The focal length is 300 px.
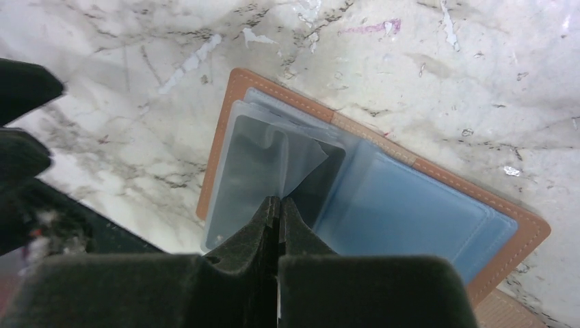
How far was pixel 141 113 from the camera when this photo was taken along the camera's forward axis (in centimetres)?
20.1

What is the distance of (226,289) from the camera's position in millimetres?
44

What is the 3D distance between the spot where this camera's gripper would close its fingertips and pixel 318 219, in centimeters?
2.4

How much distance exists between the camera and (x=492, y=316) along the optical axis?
144 mm

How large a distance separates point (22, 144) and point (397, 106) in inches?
5.27

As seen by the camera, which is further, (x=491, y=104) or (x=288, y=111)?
(x=288, y=111)

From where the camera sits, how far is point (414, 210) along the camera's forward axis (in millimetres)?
140

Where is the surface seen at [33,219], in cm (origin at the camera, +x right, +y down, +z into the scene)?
(-26.4, 5.4, 29.9)

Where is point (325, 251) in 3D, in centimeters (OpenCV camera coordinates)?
(0.9, 2.4, 8.1)

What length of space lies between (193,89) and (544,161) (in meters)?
0.17

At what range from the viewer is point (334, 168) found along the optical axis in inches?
5.79

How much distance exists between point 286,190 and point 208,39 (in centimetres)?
9.2

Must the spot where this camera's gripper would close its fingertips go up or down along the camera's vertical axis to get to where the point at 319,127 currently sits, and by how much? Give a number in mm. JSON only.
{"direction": "up", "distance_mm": 38}

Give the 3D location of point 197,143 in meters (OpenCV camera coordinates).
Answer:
(-0.060, -0.014, 0.188)

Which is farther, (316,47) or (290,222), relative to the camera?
(316,47)

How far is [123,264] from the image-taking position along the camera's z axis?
0.03 metres

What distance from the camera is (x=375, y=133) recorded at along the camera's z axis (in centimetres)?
13.8

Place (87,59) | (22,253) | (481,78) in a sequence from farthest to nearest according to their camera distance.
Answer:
(22,253) > (87,59) > (481,78)

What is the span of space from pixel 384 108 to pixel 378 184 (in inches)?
1.44

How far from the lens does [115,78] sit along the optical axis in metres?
0.20

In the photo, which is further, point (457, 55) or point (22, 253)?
point (22, 253)

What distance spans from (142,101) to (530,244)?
0.23 meters

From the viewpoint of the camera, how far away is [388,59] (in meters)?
0.13

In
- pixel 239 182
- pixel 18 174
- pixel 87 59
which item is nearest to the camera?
pixel 18 174

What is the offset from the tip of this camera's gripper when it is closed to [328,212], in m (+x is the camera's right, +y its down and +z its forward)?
(0.025, 0.006, 0.008)

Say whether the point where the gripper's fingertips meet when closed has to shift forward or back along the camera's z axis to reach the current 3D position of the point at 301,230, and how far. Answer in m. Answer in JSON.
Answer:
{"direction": "back", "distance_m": 0.052}

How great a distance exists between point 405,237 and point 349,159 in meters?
0.05
